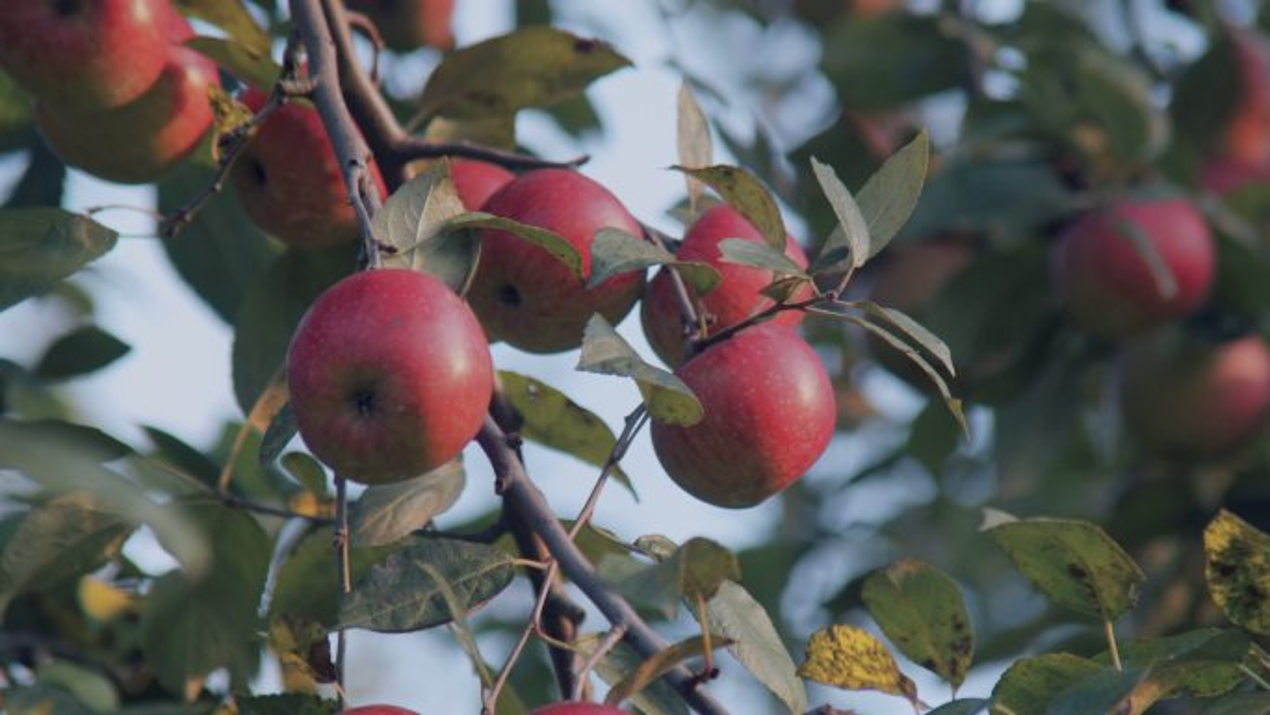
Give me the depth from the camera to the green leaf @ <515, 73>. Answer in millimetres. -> 1067 millimeters
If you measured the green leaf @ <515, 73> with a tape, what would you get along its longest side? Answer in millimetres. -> 80 millimeters
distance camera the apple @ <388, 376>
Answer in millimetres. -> 836 millimeters
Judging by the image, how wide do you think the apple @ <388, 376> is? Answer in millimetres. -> 67 millimeters
